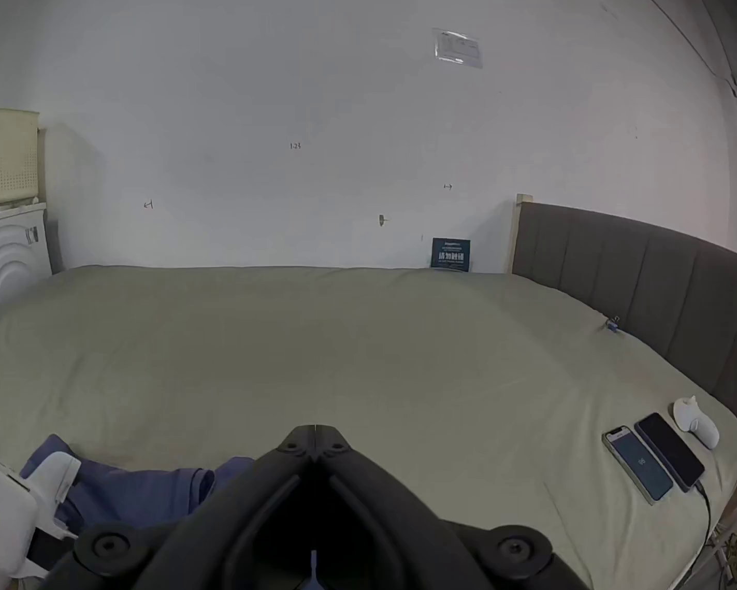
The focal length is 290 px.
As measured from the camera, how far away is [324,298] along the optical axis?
0.76 metres

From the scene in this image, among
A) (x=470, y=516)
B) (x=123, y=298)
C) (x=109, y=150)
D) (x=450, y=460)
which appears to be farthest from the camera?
(x=109, y=150)

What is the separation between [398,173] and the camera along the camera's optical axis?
1.08m

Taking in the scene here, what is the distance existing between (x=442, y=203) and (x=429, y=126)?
31.6cm

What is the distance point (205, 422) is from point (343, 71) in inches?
47.18

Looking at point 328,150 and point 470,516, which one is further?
point 328,150

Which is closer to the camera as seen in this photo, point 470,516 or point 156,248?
point 470,516

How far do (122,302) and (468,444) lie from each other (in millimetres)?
852

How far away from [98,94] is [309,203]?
1.17 metres

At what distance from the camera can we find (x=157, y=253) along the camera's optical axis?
101.7 centimetres

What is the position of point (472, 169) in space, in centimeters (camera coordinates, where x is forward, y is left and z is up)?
(111.8, -44.4, 51.5)

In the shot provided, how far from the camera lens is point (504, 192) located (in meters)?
1.17

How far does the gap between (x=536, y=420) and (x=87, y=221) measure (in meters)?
1.70

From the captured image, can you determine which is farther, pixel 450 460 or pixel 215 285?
pixel 215 285

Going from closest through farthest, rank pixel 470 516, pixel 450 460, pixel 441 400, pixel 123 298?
1. pixel 470 516
2. pixel 450 460
3. pixel 441 400
4. pixel 123 298

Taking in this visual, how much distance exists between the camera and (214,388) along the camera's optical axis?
36.2cm

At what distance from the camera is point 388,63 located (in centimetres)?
93.4

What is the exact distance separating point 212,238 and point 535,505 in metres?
1.23

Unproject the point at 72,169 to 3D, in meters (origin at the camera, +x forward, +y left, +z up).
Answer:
(0.798, 1.345, 0.614)

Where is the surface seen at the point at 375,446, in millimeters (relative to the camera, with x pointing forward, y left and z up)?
(310, -13, -173)

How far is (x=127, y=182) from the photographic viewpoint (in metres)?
0.90

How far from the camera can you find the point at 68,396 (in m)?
0.26

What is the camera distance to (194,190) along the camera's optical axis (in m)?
0.97
